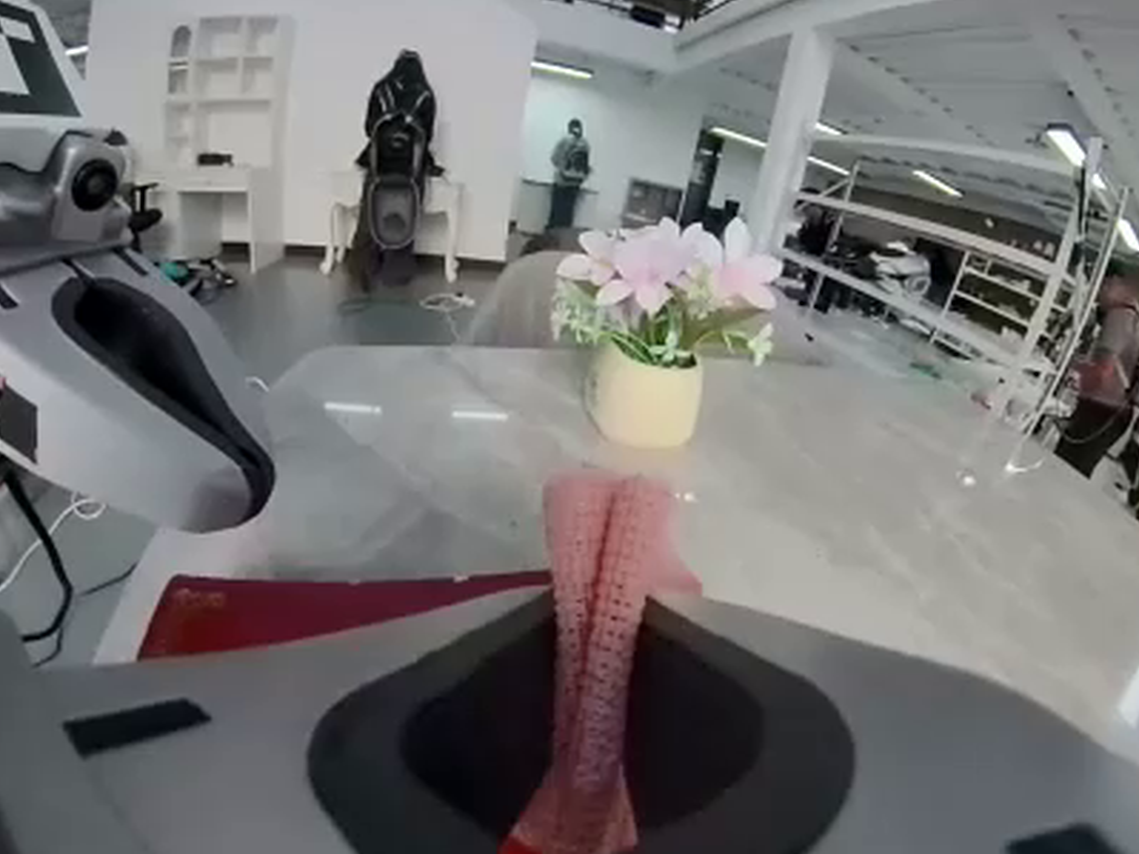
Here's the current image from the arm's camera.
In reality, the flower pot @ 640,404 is 7.0cm wide.
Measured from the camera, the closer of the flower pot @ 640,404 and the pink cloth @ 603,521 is the pink cloth.
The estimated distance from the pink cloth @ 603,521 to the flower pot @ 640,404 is 27.8cm.
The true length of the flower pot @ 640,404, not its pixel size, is 10.4cm.
